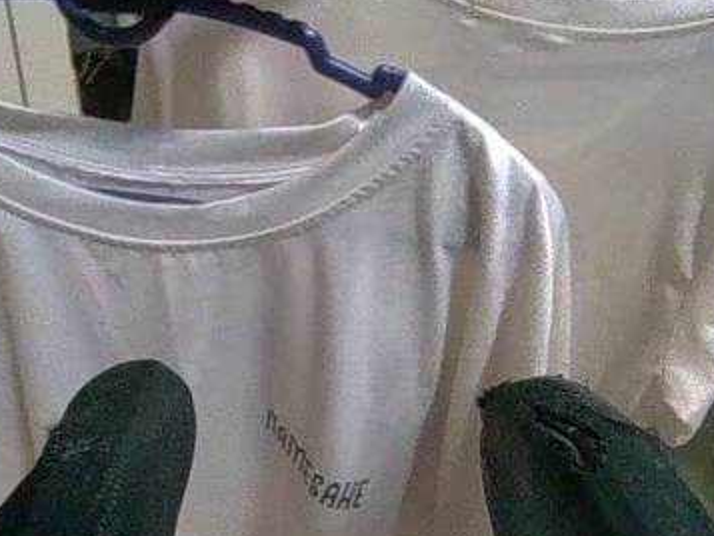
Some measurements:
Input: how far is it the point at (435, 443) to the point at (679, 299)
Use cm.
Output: About 22.3 centimeters.
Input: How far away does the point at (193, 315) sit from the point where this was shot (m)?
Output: About 0.365 meters.
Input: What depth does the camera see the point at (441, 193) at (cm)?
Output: About 33.6 centimeters.
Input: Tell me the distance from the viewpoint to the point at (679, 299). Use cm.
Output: About 55.9 centimeters.
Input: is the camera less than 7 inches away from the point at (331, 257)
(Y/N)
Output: N.
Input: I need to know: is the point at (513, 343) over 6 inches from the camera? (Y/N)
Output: Y.
